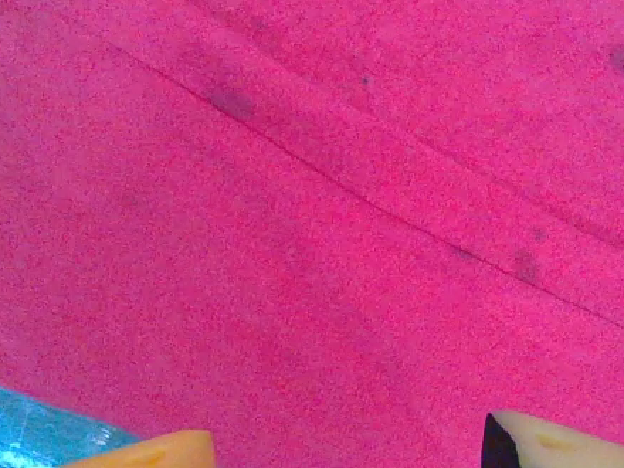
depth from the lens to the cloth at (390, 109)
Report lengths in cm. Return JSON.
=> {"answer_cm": 17.9}
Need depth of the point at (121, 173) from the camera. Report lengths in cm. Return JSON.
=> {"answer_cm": 17.0}
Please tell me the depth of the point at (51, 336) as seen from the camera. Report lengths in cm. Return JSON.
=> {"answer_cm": 17.0}
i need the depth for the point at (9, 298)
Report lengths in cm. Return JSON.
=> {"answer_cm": 16.8}
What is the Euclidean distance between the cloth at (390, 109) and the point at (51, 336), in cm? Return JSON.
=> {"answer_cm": 12.5}
